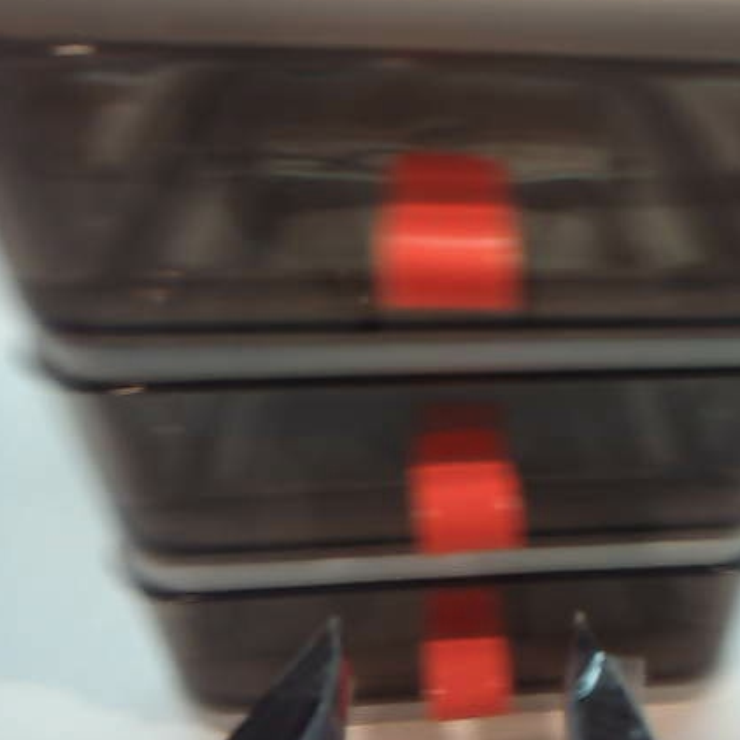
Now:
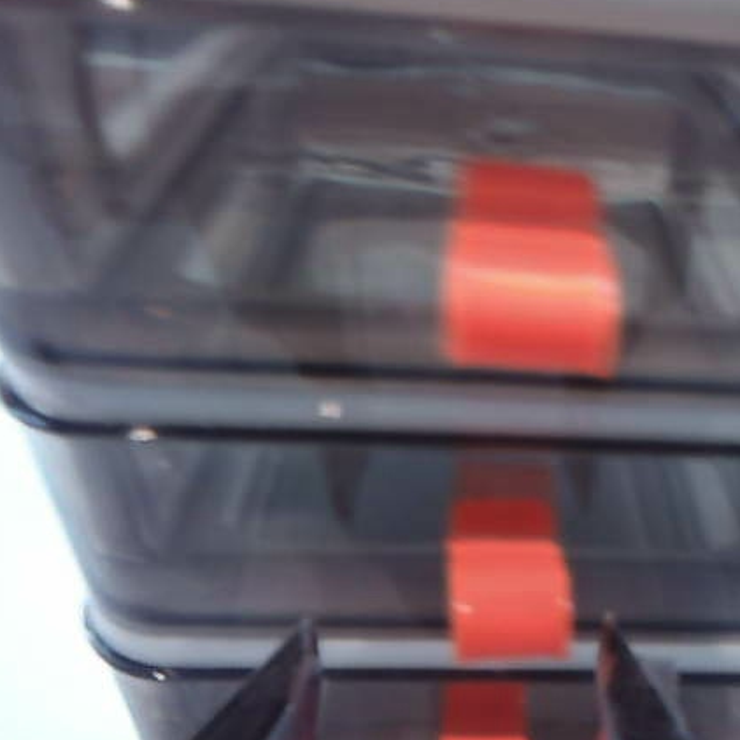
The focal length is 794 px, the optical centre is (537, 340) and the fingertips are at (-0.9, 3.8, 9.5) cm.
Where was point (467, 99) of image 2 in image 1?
[408, 101]
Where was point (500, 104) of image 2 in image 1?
[430, 105]
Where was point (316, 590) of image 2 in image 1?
[310, 518]
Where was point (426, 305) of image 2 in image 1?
[375, 271]
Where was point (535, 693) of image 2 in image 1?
[501, 594]
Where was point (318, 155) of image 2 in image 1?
[279, 155]
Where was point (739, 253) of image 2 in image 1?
[656, 216]
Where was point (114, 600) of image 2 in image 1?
[143, 536]
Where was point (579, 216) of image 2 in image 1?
[491, 192]
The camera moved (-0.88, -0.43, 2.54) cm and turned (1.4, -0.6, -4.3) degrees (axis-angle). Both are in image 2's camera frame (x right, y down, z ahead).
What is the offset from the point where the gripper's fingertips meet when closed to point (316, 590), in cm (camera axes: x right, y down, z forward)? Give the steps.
Match in image 1: (310, 518)
Lens distortion: small
Without the rotation = (310, 518) rotated by (-1.4, 0.6, 4.3) degrees = (304, 521)
Parallax in y = 521 − 590 = -69 px
Pixels from centre = 521 − 340 = 181 px
Depth = (focal length × move down − pixels from centre × move ahead) ÷ parallax = (794 × (-0.43) − 181 × 2.54) ÷ (-69) = (-341.42 − 459.74) ÷ (-69) = -801.16 ÷ (-69) = 11.6 cm
Right of the camera = (x − centre x) × depth ÷ focal length = (316 − 537) × 11.6 ÷ 794 = -3.2 cm
Down from the camera = (y − centre y) × depth ÷ focal length = (590 − 340) × 11.6 ÷ 794 = 3.7 cm
Offset = (right, down, depth) − fingertips = (-3.2, 3.7, 11.6) − (-0.9, 3.8, 9.5) = (-2.3, -0.1, 2.1) cm
If I closed now, would that point be between the fingertips? no
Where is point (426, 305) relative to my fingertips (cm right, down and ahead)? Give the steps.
Match in image 1: (375, 271)
Lens distortion: small
Without the rotation = (375, 271) rotated by (-1.4, 0.6, 4.3) degrees = (389, 279)
Parallax in x = 389 − 426 = -37 px
Pixels from centre = 389 − 537 = -148 px
Depth = (focal length × move right − pixels from centre × move ahead) ÷ parallax = (794 × (-0.88) − (-148) × 2.54) ÷ (-37) = (-698.72 − (-375.92)) ÷ (-37) = -322.8 ÷ (-37) = 8.7 cm
Right of the camera = (x − centre x) × depth ÷ focal length = (426 − 537) × 8.7 ÷ 794 = -1.2 cm
Down from the camera = (y − centre y) × depth ÷ focal length = (305 − 340) × 8.7 ÷ 794 = -0.4 cm
Offset = (right, down, depth) − fingertips = (-1.2, -0.4, 8.7) − (-0.9, 3.8, 9.5) = (-0.3, -4.2, -0.8) cm
If I closed now, would that point be between the fingertips? no
